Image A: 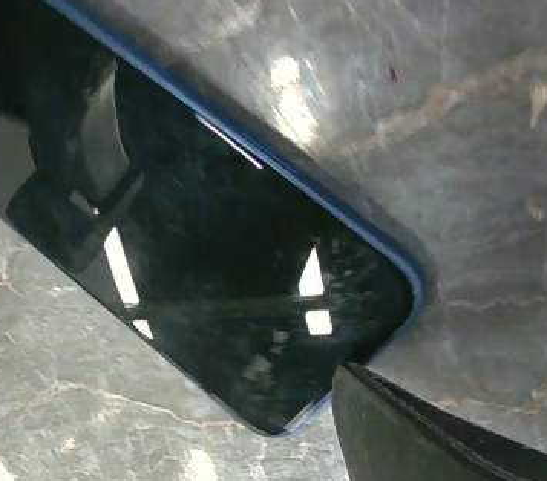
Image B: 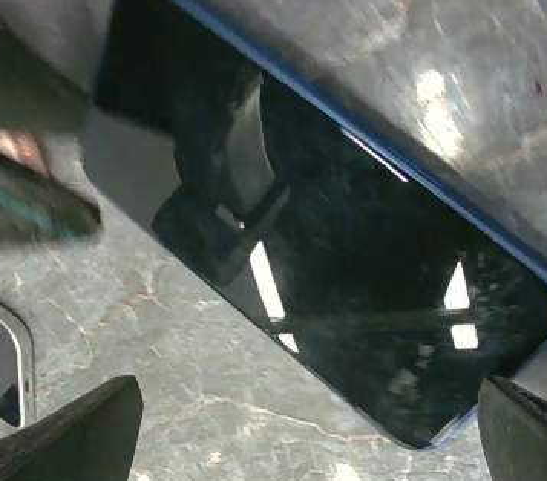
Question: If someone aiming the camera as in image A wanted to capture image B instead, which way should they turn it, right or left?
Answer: left

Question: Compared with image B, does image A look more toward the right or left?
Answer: right

